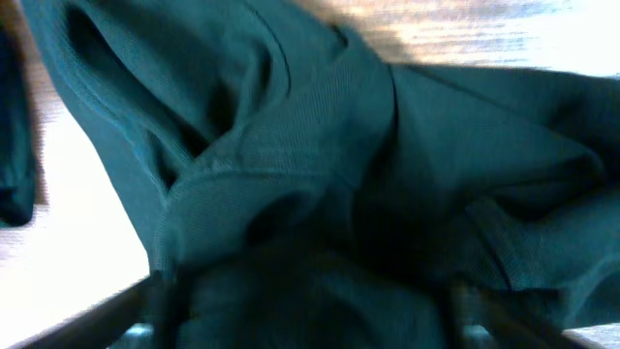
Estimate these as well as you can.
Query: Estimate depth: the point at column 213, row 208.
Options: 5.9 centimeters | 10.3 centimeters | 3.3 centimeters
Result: 10.3 centimeters
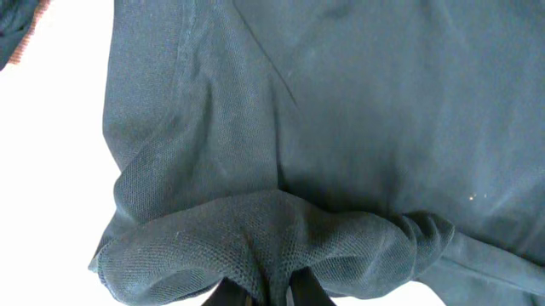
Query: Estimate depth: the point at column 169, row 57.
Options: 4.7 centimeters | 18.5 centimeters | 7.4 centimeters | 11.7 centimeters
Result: 18.5 centimeters
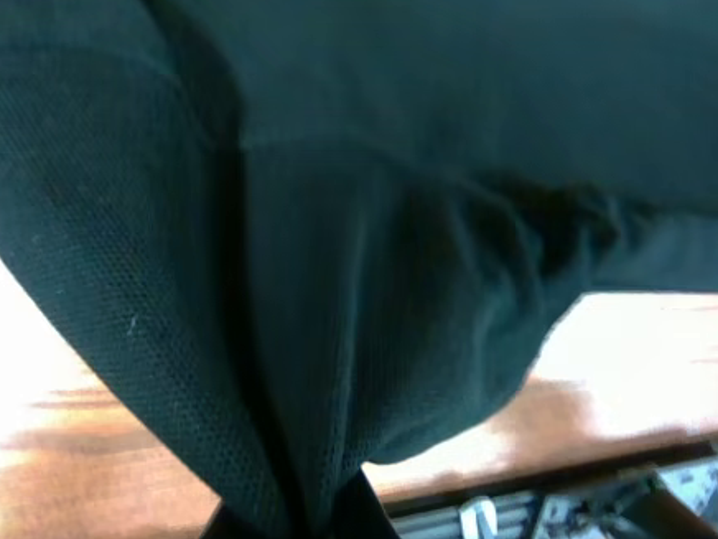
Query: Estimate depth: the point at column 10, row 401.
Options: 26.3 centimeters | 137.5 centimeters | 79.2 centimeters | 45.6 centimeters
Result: 26.3 centimeters
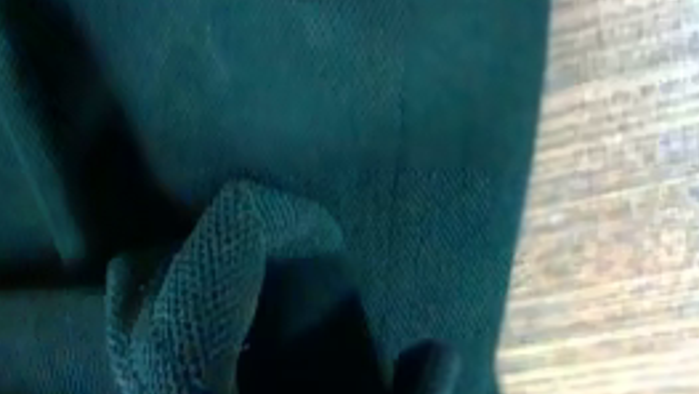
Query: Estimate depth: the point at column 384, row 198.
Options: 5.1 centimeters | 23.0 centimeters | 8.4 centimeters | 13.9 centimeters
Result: 13.9 centimeters
